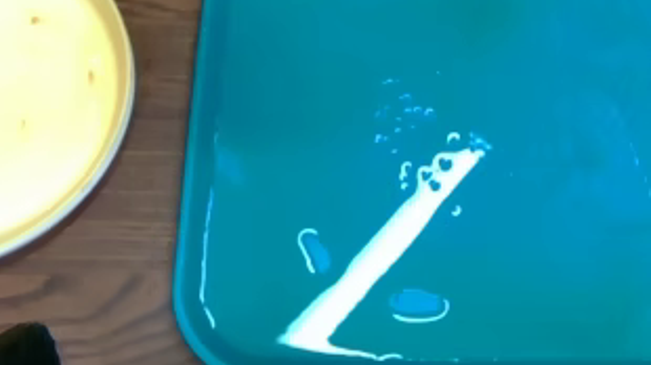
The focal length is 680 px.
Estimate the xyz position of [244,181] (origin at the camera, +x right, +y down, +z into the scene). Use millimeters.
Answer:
(-42, -1, 368)

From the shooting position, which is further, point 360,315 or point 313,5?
point 313,5

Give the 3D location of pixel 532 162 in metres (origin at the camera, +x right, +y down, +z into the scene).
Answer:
(0.120, -0.011, 0.386)

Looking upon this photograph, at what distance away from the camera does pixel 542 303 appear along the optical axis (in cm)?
36.5

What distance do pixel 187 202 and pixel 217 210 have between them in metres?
0.018

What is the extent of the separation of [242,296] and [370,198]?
0.274ft

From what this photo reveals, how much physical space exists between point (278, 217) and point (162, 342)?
0.269 ft

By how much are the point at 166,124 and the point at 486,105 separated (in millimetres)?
180

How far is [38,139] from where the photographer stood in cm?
35.9

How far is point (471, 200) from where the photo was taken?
37.7cm

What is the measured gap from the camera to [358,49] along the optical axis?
1.294 ft

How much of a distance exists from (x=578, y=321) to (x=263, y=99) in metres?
0.210

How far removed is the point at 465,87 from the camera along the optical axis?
394 millimetres

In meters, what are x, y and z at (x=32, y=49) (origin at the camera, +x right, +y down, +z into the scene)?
(-0.153, -0.071, 0.369)

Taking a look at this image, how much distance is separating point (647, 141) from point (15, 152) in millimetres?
352

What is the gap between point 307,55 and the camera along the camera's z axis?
1.281ft

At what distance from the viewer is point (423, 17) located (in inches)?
15.89

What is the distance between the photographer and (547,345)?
1.181 feet

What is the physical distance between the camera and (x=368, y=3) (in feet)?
1.322

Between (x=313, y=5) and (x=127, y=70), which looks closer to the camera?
(x=127, y=70)
